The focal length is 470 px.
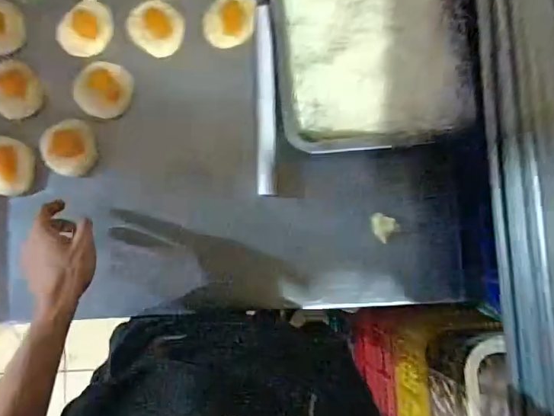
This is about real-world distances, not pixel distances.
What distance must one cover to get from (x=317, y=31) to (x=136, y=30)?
243 millimetres

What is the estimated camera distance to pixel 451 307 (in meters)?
0.751

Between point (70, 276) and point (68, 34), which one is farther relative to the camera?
point (68, 34)

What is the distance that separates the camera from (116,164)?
601 millimetres

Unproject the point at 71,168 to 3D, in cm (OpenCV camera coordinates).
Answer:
(-27.6, -5.3, 59.2)

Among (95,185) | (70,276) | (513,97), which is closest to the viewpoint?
(70,276)

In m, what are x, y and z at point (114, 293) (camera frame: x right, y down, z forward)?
(-0.214, 0.112, 0.583)

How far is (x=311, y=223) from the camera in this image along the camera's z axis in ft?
2.117

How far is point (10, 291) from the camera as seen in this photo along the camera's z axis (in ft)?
1.911

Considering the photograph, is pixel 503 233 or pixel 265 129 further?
pixel 265 129

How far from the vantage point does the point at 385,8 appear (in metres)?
0.636

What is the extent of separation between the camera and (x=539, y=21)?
0.486 meters

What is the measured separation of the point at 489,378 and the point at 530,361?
0.795ft

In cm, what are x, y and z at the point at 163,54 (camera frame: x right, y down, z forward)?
(-15.8, -20.8, 62.5)

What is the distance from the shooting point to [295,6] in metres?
0.648

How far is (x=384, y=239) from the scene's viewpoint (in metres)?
0.646

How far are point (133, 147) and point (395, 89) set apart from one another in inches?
13.51

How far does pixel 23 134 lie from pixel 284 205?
37.4 cm

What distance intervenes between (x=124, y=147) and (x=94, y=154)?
4.2 cm

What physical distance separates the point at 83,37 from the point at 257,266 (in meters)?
0.392

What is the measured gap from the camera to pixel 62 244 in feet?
1.607

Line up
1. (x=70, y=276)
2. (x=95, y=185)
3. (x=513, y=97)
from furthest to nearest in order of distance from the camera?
1. (x=95, y=185)
2. (x=513, y=97)
3. (x=70, y=276)

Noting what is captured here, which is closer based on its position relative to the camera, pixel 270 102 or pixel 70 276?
pixel 70 276
